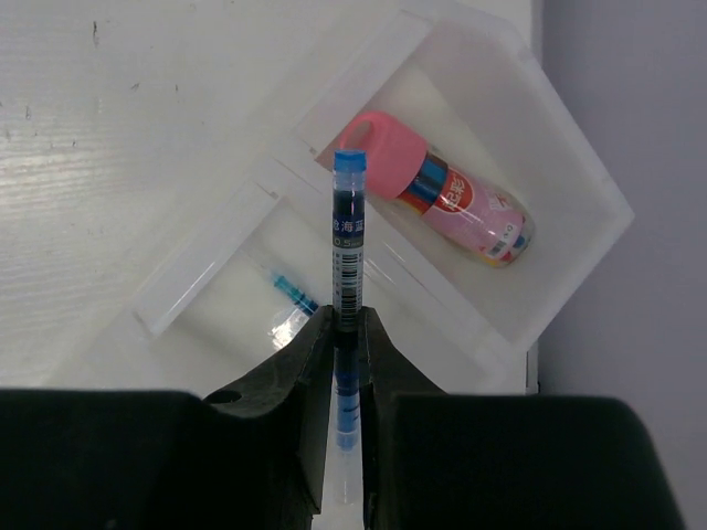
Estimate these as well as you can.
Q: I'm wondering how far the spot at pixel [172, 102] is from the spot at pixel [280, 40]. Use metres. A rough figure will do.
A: Looks like 0.07 metres.
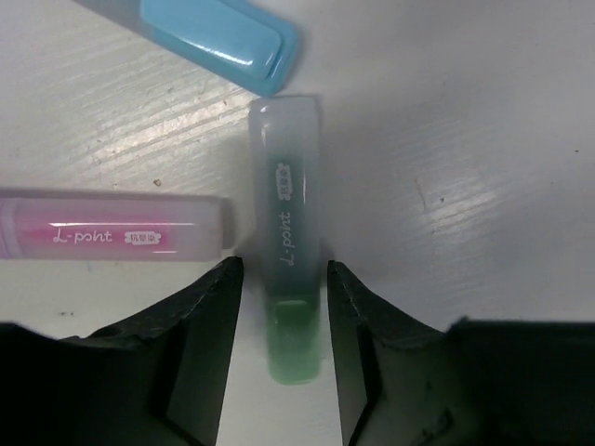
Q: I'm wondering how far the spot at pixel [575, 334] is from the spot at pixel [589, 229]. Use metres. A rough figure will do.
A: Looks like 0.15 metres.
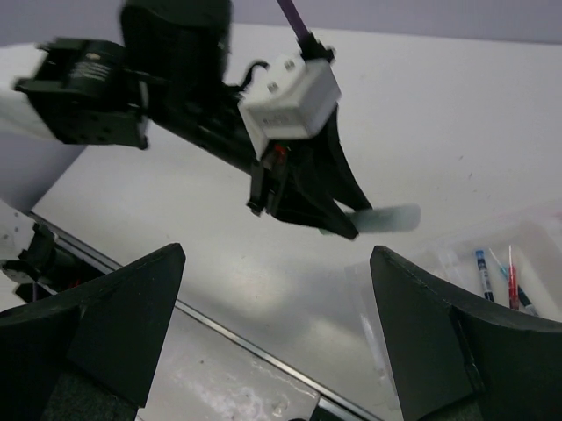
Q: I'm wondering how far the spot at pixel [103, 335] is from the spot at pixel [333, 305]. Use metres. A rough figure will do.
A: Looks like 0.43 metres.
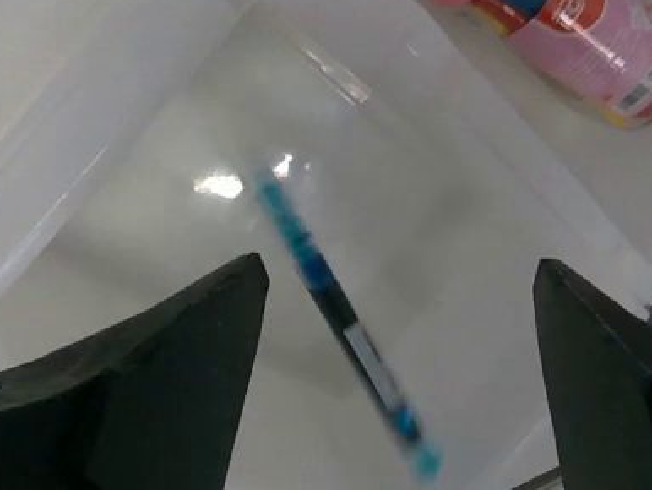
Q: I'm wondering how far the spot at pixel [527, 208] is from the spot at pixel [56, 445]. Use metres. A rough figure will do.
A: Looks like 0.14 metres.
